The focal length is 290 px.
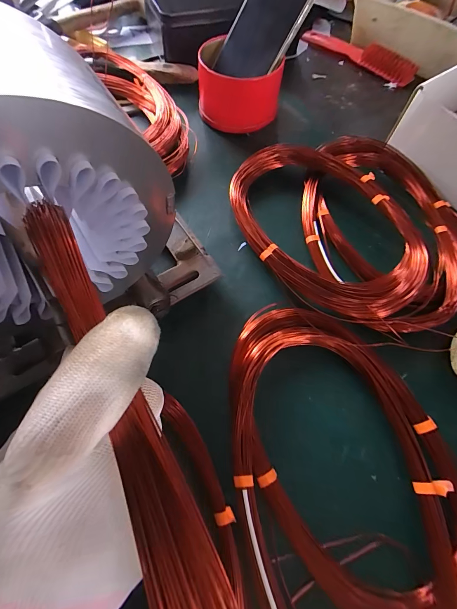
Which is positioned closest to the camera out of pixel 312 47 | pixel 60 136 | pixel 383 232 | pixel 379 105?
pixel 60 136

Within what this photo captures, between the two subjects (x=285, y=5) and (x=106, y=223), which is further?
(x=285, y=5)

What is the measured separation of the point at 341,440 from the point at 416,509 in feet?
0.185

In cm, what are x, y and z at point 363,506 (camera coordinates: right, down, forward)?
(9.2, 13.7, 22.1)

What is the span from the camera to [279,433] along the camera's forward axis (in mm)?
237

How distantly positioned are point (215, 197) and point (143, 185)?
0.186 metres

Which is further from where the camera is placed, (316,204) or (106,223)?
(316,204)

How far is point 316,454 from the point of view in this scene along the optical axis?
23.4 centimetres

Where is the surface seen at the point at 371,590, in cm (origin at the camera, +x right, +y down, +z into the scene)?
(8.6, 17.2, 19.9)

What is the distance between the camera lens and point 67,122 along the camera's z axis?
0.341 feet

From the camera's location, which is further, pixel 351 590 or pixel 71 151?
pixel 351 590

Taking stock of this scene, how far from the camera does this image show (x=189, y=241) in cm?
26.0

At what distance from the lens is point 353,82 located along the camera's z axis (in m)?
0.433

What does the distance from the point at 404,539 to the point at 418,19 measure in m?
0.598

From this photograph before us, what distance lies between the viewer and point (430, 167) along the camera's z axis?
0.323 meters

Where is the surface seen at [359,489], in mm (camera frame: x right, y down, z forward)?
(91, 128, 225)

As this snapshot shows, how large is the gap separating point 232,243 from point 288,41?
0.251 metres

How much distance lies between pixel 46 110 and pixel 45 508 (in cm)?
13.4

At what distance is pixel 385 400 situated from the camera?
242mm

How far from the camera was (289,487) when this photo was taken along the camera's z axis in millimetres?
223

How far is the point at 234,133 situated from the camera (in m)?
0.369

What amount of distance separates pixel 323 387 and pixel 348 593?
121 mm

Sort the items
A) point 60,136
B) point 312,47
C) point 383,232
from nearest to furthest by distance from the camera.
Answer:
1. point 60,136
2. point 383,232
3. point 312,47
